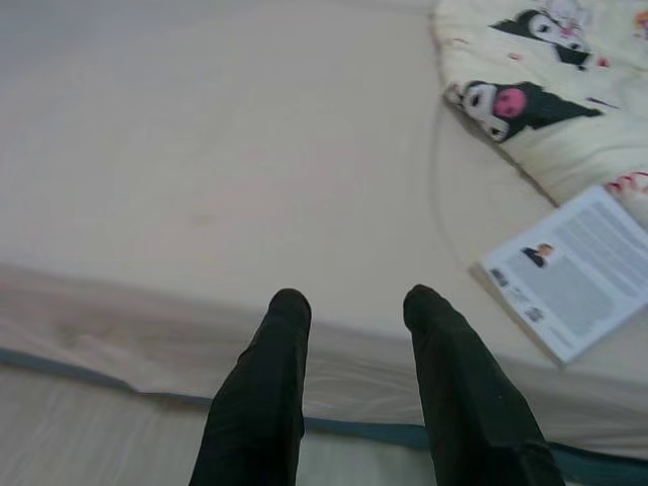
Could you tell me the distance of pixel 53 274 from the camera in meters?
0.483

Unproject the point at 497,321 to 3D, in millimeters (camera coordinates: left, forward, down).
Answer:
(-184, 449, 87)

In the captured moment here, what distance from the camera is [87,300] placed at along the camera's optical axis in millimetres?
493

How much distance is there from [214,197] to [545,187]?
17.82 inches

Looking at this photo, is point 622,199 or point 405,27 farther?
point 405,27

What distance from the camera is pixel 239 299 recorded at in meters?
0.459

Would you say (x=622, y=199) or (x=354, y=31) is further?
(x=354, y=31)

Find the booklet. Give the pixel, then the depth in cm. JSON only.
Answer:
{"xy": [576, 272], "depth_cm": 46.2}

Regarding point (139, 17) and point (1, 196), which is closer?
point (1, 196)

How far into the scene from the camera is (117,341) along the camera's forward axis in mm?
546

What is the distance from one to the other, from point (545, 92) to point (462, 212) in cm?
20.4

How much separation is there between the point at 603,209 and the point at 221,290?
46.2cm

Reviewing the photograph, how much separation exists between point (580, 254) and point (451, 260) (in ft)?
0.474

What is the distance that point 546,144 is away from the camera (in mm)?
553

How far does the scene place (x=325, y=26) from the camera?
0.869m

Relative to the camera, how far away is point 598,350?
1.404ft

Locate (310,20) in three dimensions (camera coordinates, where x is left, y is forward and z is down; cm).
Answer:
(3.9, 88.2, -47.4)

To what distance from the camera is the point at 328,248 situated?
0.503 metres
